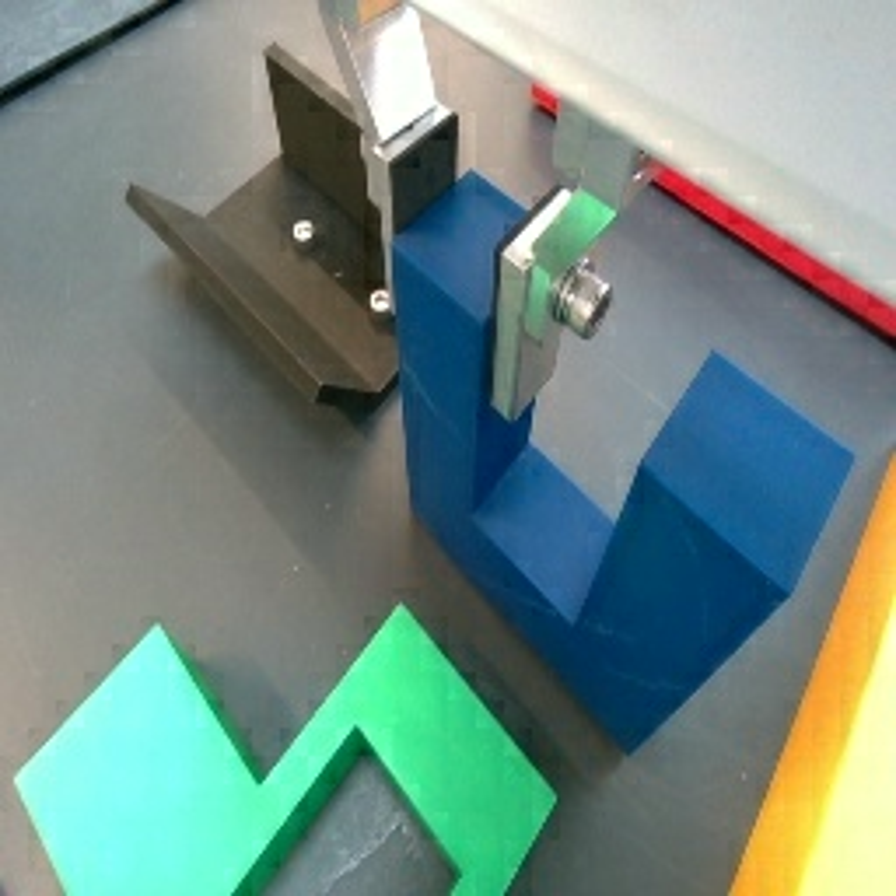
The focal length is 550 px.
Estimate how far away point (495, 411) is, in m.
0.15
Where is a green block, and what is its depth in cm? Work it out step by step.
Position in the image: (148, 789)
Edges: (40, 750), (519, 750)
Size in pixels = 519 − 40 = 479 px
True size ≈ 13.3 cm
Depth = focal length × true size ÷ size in pixels = 550 × 13.3 ÷ 479 = 15.3 cm
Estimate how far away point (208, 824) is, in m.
0.14
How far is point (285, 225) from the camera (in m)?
0.27
